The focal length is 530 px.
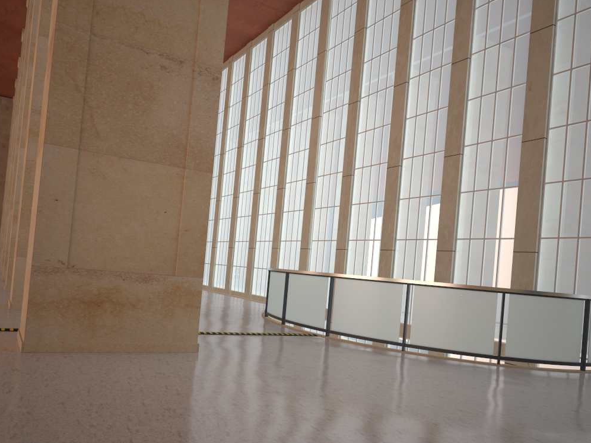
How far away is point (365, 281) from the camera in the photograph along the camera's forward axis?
13555 mm

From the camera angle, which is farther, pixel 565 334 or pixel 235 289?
pixel 235 289

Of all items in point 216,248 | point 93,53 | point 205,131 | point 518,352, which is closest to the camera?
point 93,53

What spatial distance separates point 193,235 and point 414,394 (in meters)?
5.01

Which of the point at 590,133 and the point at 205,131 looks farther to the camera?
the point at 590,133

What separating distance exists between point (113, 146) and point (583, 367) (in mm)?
11211

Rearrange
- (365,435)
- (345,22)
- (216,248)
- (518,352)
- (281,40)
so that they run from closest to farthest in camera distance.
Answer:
(365,435), (518,352), (345,22), (281,40), (216,248)

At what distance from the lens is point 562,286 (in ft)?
49.6

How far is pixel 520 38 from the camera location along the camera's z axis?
697 inches

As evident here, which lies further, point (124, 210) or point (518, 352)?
point (518, 352)

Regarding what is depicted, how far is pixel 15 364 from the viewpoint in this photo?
768cm

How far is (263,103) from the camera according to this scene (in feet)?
112

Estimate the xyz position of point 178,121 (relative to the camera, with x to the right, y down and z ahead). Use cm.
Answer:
(-223, -190, 1015)

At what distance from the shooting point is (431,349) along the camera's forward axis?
1231 centimetres

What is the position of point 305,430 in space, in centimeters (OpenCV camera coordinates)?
(11, 231, 564)

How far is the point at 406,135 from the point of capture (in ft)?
72.1

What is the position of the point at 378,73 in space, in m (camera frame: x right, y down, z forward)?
(3.74, -6.68, 24.26)

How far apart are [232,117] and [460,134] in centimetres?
2302

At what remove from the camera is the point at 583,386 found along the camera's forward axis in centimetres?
999

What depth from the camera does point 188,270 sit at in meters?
10.1

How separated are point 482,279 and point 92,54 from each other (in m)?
13.7

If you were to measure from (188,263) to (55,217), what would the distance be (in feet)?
8.11

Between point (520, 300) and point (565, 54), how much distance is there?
8586mm
